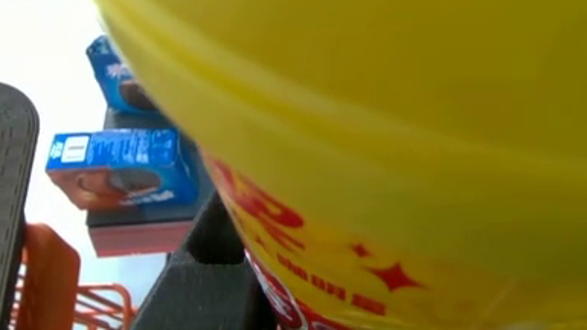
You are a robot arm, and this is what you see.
Tell me which of the surface at [17, 138] and the surface at [160, 193] is more distant from the lens.
The farther one is the surface at [160, 193].
Tell me which of the surface at [90, 116] and the surface at [22, 323] is more distant from the lens.
The farther one is the surface at [90, 116].
Tell me which of the surface at [55, 167] and the surface at [23, 116] is more distant from the lens.
The farther one is the surface at [55, 167].
